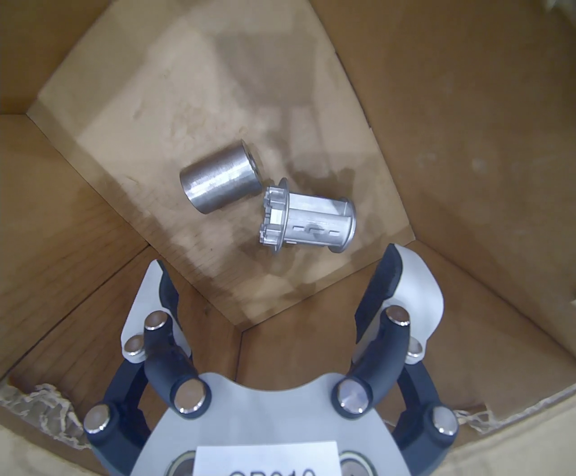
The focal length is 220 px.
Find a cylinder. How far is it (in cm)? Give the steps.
Pixel: (227, 176)
Opposite edges: (210, 155), (230, 203)
Size in the image = sqrt((230 - 210)^2 + (203 - 155)^2) = 52 px
Physical size: about 3.7 cm
Distance from the camera = focal length * physical size / size in the image = 220 * 3.7 / 52 = 15.7 cm
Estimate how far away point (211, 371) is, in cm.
19.3
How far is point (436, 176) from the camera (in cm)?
12.2
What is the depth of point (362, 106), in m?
0.16
